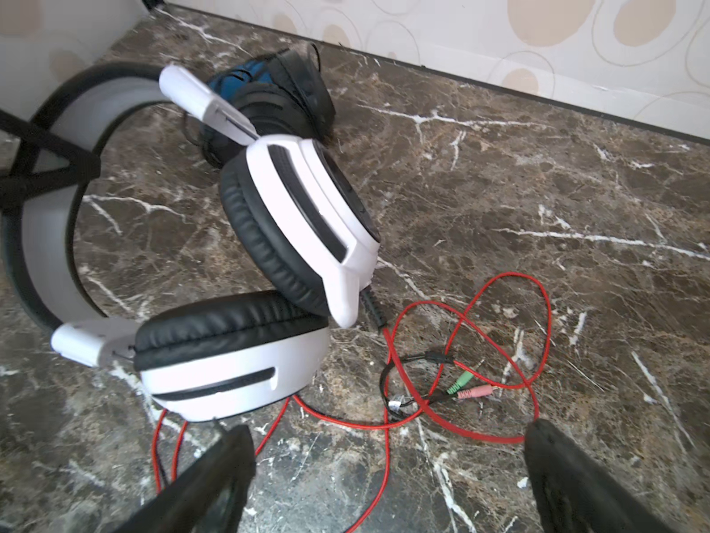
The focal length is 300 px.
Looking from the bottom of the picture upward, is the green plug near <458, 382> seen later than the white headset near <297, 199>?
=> No
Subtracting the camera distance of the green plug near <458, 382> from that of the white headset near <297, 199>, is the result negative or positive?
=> Negative
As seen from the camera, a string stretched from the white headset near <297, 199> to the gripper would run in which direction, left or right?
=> Right
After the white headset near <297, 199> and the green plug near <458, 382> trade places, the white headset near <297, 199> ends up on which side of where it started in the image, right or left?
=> Right
